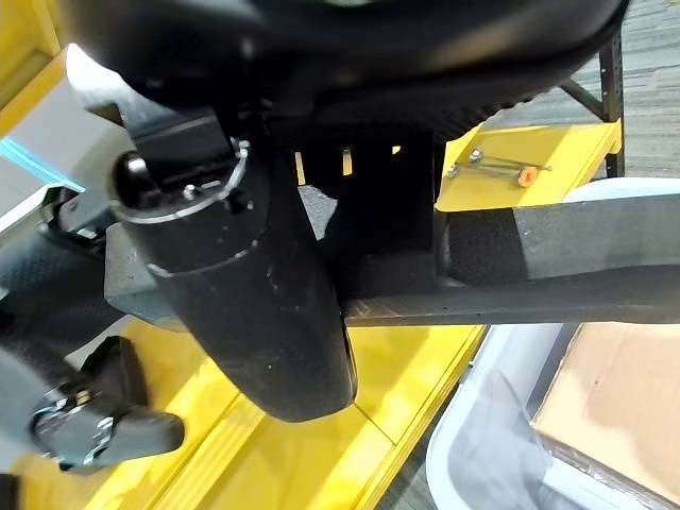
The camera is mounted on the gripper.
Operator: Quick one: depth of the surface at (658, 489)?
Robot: around 11.7 inches
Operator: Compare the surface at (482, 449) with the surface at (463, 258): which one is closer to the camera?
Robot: the surface at (463, 258)
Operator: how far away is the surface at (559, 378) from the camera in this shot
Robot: around 15.5 inches
